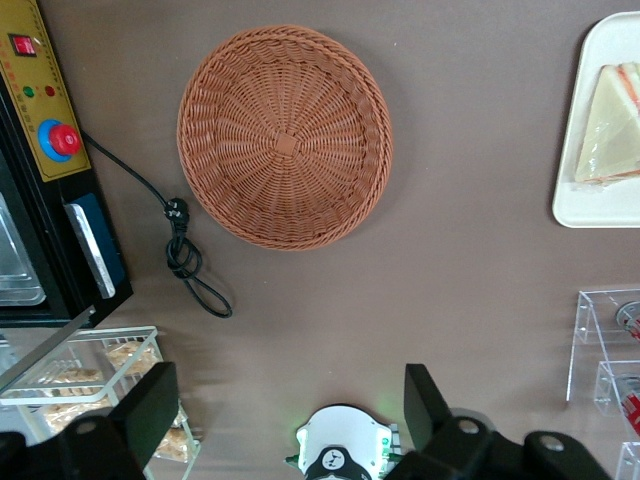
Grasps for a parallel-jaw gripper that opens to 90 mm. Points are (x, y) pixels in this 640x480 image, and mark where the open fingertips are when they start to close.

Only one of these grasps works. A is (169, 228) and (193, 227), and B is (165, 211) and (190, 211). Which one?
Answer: B

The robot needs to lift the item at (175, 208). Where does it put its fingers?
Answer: [[158, 213], [197, 209]]

